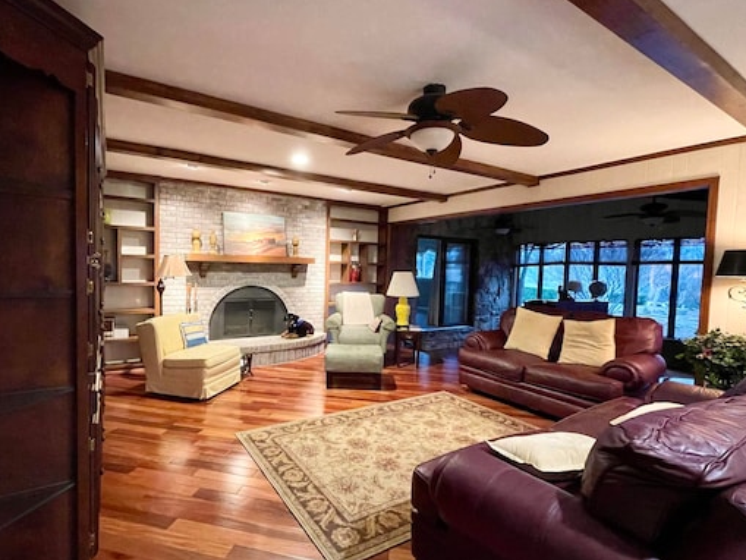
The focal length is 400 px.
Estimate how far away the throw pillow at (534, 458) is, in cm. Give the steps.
Edge pixels: (486, 443), (595, 443)
True size ≈ 39.7 cm
Size in the image = 595 - 486 = 109 px
Distance = focal length × true size / size in the image = 400 × 39.7 / 109 = 145.7 cm
